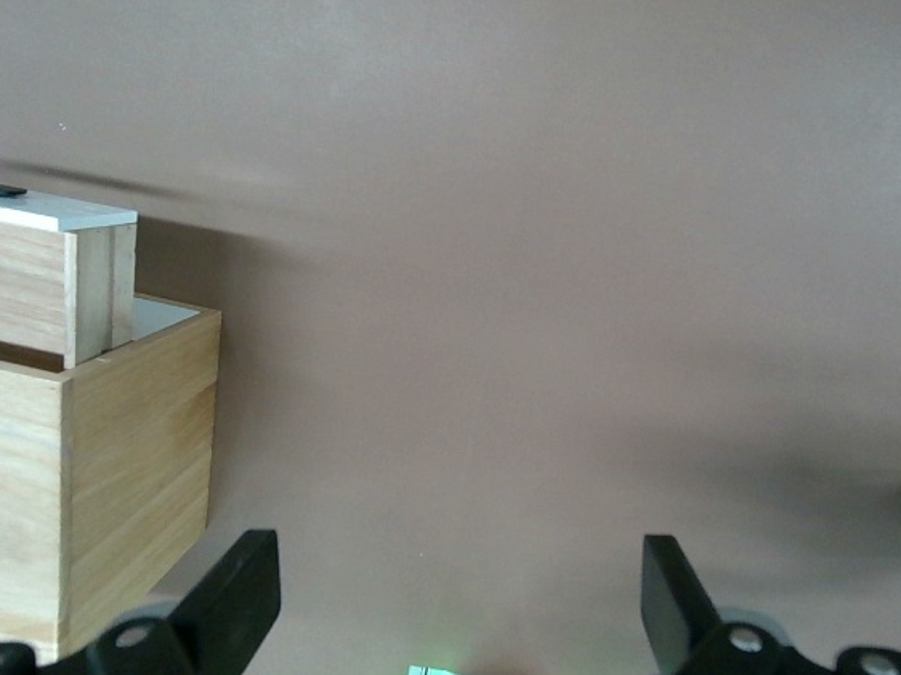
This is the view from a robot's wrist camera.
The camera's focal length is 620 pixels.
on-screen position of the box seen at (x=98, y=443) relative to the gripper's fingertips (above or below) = above
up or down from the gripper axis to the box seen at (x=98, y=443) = down
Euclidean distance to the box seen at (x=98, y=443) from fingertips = 0.420 m
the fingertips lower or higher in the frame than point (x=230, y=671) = higher
